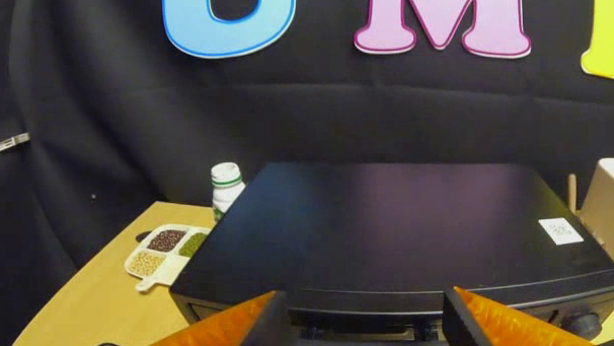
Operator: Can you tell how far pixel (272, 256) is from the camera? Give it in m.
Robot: Roughly 0.234 m from the viewpoint.
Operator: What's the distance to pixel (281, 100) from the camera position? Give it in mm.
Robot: I'd estimate 657 mm.
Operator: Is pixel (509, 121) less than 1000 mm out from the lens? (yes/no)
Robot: Yes
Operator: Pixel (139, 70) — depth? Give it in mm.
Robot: I'd estimate 662 mm.
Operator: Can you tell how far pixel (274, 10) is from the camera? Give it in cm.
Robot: The depth is 57.3 cm.
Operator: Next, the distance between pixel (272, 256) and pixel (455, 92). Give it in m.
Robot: ~0.541 m
